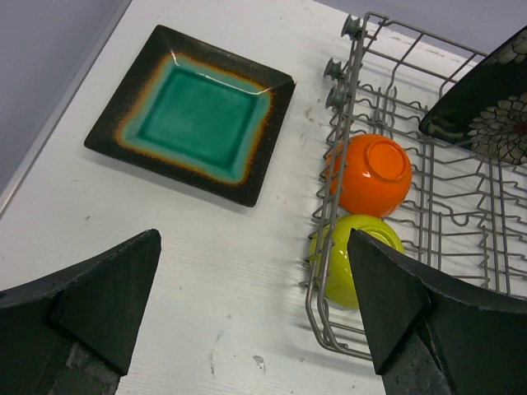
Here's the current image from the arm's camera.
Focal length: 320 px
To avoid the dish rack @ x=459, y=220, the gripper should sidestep left.
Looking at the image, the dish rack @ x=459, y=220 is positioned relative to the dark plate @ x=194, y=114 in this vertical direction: down.
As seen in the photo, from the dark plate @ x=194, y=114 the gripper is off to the right.
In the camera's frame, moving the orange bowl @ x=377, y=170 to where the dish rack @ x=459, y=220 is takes 14.4cm to the right, 6.4cm down and 7.3cm forward.
